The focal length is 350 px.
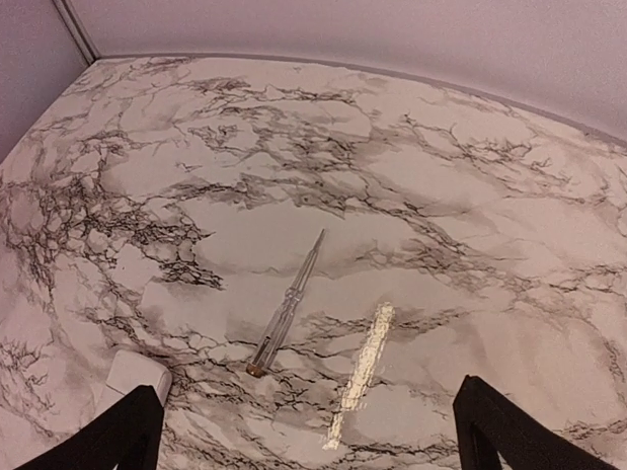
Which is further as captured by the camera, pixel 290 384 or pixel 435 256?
pixel 435 256

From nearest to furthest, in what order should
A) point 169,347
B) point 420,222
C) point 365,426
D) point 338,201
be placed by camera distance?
point 365,426
point 169,347
point 420,222
point 338,201

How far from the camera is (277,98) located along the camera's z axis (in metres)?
0.40

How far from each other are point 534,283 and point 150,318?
330mm

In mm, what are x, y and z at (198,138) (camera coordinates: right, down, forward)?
(-135, -114, 385)

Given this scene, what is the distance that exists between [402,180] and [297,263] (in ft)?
0.42

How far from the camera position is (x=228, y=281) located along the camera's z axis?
287 mm

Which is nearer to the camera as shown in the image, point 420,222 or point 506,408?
point 506,408

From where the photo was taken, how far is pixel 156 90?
458 millimetres

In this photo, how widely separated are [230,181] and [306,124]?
10.7 centimetres

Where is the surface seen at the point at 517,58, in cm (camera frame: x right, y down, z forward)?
(24.8, -21.2, 33.6)

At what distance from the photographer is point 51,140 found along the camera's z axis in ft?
1.47

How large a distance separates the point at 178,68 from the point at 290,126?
10.19 inches

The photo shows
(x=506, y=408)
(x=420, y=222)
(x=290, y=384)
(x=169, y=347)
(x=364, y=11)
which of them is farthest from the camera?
(x=364, y=11)

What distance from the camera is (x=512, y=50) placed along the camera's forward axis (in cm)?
33.1

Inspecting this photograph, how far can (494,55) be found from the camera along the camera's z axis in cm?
34.8

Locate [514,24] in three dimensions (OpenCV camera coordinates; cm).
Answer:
(23.2, -23.8, 30.4)

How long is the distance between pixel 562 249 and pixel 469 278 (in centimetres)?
10.3

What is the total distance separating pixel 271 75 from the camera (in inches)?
17.03

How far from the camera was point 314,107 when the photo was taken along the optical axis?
386mm

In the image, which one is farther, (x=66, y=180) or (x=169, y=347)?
(x=66, y=180)

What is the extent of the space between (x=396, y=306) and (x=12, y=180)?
58.9 cm

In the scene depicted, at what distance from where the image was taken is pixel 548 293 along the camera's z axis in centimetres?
24.6
